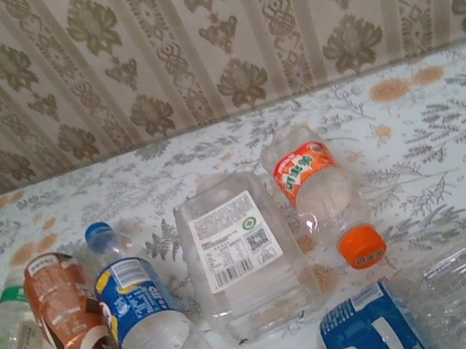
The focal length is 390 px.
Were the wrist camera rolled upside down about its lens axis, would the white label located at (235, 241) show up to the left or right of the orange-label bottle located at (311, 157)?
right

After rotating the image 360 degrees, does the orange-label bottle located at (311, 157) appear to the left of the white label located at (235, 241)?
no

